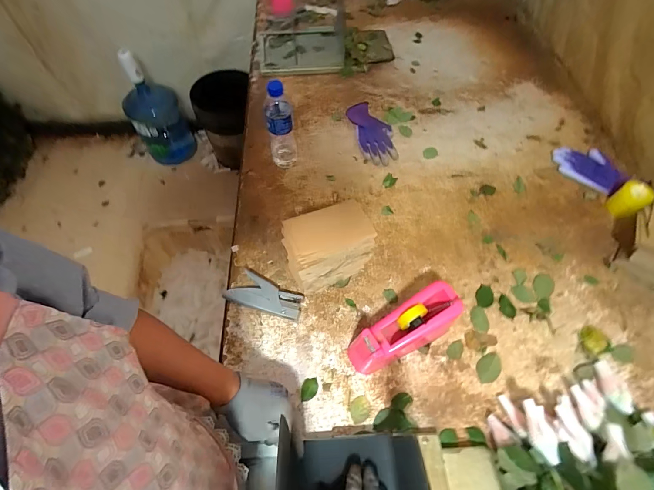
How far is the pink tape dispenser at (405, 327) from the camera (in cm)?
58.1
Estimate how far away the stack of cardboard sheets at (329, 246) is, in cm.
63.0
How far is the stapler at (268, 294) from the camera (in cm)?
65.2
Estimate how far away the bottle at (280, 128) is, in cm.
74.4
